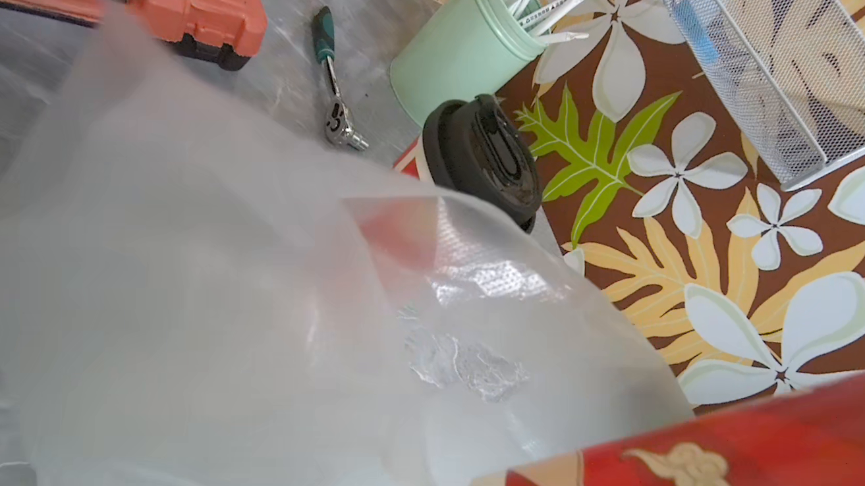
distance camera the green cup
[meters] 0.455
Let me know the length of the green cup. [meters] 0.152
